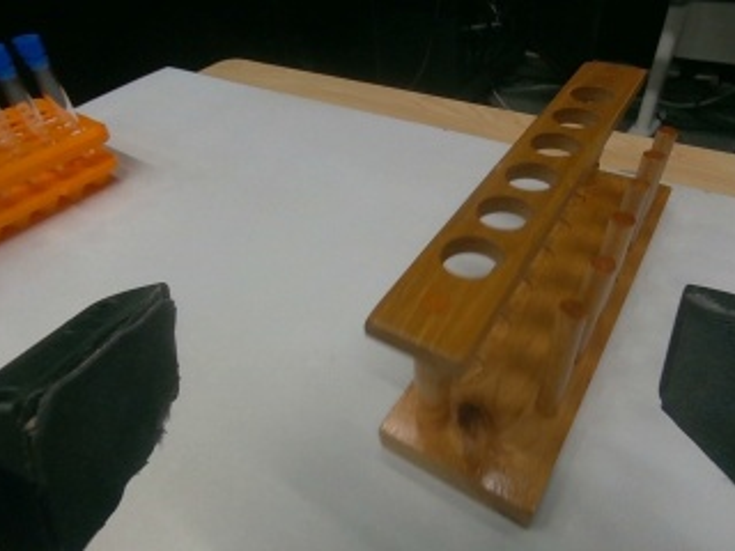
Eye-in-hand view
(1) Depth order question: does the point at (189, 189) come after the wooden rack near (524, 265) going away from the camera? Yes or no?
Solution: Yes
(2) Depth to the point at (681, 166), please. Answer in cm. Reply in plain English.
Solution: From the lens, the point at (681, 166) is about 39.2 centimetres away.
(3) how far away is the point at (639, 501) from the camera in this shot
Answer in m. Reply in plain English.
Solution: The range from the camera to the point at (639, 501) is 0.192 metres.
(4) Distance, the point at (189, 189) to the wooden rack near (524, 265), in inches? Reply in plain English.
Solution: The point at (189, 189) and the wooden rack near (524, 265) are 12.0 inches apart.
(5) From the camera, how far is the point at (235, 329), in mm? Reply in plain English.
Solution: The range from the camera to the point at (235, 329) is 281 millimetres.
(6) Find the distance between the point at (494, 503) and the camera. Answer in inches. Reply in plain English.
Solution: From where the picture was taken, the point at (494, 503) is about 7.5 inches away.
